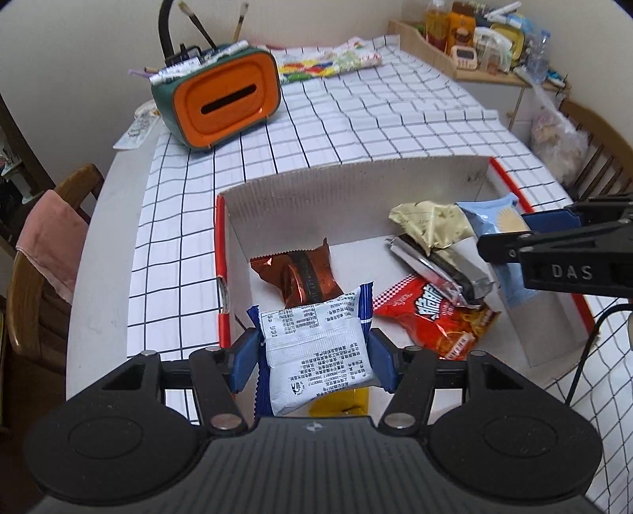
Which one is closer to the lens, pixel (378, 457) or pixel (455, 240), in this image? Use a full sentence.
The nearer to the camera, of pixel (378, 457) and pixel (455, 240), is pixel (378, 457).
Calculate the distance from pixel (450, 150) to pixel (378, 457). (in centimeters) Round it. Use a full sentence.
Pixel (450, 150) and pixel (378, 457) sit about 49 cm from each other.
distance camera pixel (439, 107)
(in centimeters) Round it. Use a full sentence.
The depth of pixel (439, 107) is 49 cm.
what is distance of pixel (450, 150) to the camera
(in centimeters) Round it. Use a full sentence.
Pixel (450, 150) is at a depth of 43 cm.
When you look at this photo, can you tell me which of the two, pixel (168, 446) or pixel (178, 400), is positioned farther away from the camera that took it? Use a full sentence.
Depth comparison of pixel (168, 446) and pixel (178, 400): the farther is pixel (178, 400).
